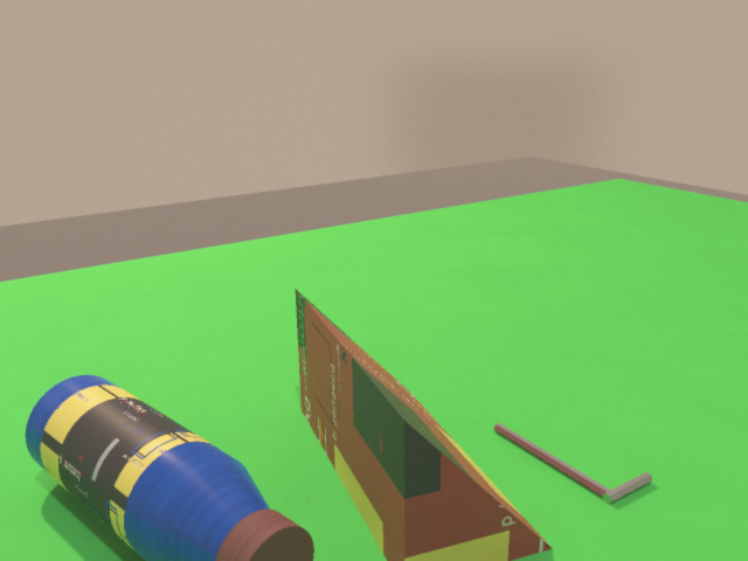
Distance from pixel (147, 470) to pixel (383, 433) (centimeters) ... 8.1 cm
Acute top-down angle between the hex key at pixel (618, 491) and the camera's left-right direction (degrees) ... 56 deg
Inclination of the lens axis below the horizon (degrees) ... 19 deg
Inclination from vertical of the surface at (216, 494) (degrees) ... 70 deg
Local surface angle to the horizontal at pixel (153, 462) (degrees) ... 23 deg
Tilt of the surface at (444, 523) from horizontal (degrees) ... 90 deg
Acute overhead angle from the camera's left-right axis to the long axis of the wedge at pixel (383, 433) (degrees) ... 70 deg
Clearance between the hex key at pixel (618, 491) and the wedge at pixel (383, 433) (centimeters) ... 2.1 cm
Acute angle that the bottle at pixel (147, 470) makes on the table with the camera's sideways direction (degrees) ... 43 deg
